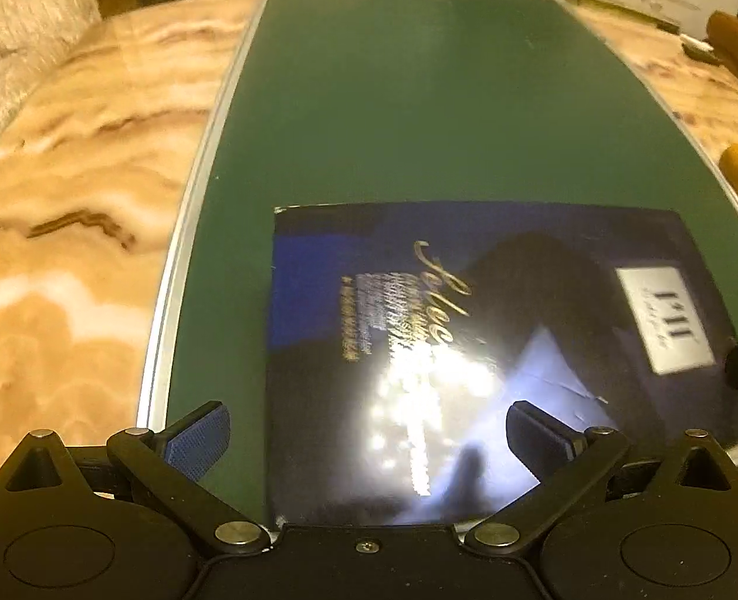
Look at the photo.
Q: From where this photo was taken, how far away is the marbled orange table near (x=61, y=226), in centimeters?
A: 31.8 centimeters.
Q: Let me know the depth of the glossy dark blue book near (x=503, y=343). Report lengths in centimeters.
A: 19.3 centimeters.
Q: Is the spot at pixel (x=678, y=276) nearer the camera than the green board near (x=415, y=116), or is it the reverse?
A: The spot at pixel (x=678, y=276).
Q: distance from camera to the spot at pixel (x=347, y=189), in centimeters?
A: 32.7 centimeters.
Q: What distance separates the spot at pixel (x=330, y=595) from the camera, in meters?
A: 0.048 meters.
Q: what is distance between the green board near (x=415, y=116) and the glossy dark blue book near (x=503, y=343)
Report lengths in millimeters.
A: 270 millimeters.
